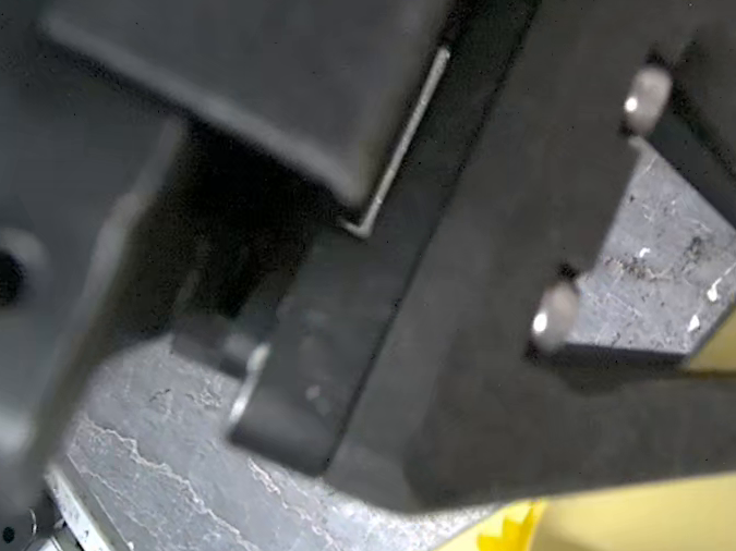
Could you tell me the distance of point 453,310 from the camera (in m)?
0.063

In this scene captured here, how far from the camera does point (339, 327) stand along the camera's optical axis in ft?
0.210

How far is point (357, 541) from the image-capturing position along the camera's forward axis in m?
0.299

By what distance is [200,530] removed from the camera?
12.85 inches

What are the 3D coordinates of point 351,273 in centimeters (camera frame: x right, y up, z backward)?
(-0.1, 0.0, -6.4)

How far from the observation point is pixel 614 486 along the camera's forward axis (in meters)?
0.073

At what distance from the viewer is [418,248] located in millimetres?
64

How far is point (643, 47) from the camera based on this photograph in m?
0.064

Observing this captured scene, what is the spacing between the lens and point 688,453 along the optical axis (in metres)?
0.074

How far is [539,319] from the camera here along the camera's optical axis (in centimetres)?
6.8

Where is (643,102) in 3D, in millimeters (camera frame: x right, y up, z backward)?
(27, 16, -66)
